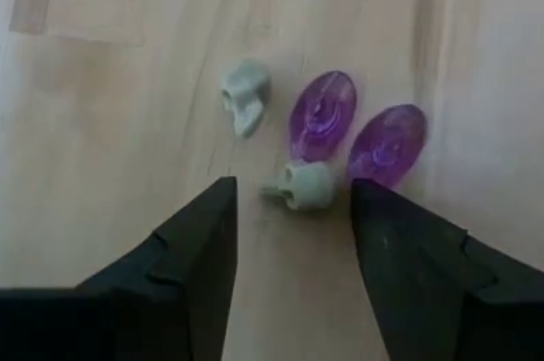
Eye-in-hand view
> Range to the greyish trinket?
(A) 0.107 meters (B) 0.062 meters (C) 0.186 meters (D) 0.323 meters
A
> By how much, and which way, is the greyish trinket off to the side of the gripper?
0.003 meters to the right
